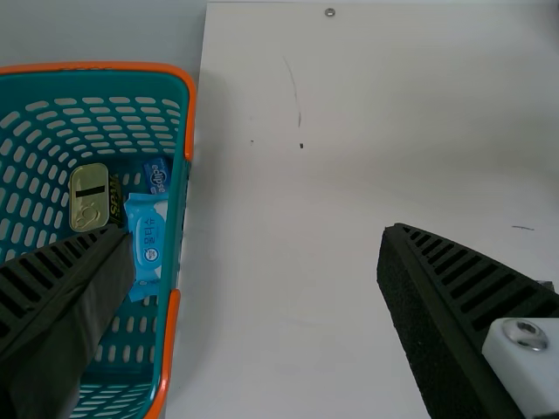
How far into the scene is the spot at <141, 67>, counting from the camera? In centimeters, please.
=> Approx. 38.2 cm.
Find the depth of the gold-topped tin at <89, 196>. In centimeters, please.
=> Approx. 47.4 cm.
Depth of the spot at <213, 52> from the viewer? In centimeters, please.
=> Approx. 44.1 cm.
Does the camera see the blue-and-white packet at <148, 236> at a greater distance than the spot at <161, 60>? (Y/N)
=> N.
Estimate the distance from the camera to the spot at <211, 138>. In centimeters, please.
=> Approx. 40.1 cm.
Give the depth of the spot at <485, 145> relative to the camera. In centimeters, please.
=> Approx. 39.7 cm.
